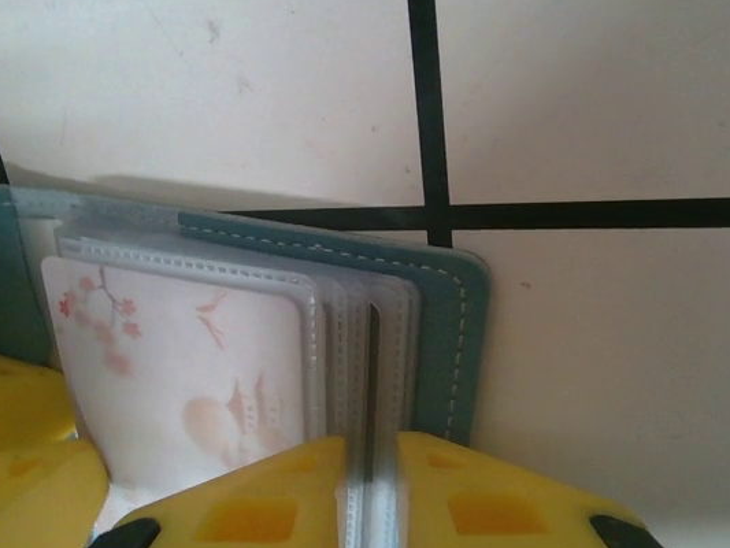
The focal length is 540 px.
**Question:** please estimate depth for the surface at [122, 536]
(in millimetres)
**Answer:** ~61mm

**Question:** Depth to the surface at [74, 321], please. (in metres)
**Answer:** ~0.103m

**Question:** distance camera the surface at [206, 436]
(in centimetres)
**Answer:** ~9.9cm

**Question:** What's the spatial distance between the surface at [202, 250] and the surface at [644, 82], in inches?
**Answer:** ~2.9in

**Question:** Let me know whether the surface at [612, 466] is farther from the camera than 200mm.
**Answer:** nope

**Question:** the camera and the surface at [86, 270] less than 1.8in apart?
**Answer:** nope

